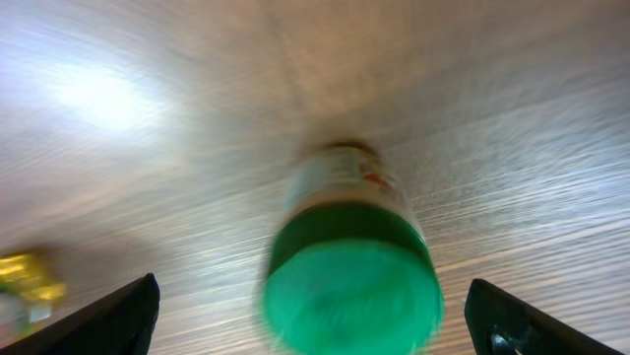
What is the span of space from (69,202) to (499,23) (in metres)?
0.257

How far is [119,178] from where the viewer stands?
0.188 m

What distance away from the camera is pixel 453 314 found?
0.223 metres

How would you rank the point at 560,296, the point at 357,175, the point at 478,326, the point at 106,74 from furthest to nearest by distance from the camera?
the point at 560,296, the point at 106,74, the point at 357,175, the point at 478,326

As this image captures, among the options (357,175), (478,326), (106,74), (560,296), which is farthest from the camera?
(560,296)

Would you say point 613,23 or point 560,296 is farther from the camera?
point 560,296

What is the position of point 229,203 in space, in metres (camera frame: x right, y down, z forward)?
(-0.049, 0.016, 0.192)

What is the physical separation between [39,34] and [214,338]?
0.740 ft

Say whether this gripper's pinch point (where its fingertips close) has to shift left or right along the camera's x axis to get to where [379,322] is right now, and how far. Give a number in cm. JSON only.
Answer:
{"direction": "right", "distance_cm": 2.3}

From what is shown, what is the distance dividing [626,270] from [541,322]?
0.200m

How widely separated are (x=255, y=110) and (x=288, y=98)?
1.9 centimetres

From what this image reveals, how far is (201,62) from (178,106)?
0.089 ft

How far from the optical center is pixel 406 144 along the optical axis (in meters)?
0.169

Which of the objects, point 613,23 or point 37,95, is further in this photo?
point 37,95

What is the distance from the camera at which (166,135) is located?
174mm

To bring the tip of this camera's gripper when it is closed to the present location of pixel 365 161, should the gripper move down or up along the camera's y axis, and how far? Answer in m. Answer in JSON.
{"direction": "up", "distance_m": 0.042}

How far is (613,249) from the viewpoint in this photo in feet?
0.629

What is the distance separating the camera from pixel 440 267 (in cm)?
20.5

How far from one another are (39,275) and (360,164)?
0.242 meters

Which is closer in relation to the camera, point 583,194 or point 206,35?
point 206,35

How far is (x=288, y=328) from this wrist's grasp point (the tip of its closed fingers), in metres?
0.028

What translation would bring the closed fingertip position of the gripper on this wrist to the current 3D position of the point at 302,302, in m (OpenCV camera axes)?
(-0.003, 0.007, 0.011)

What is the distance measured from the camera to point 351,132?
0.168 meters

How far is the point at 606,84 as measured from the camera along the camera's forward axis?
150mm

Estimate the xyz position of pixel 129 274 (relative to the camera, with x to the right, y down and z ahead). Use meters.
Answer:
(-0.129, 0.069, 0.224)

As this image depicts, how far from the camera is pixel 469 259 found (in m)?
0.201

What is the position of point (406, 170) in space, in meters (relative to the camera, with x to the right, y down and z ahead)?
(0.052, -0.004, 0.176)
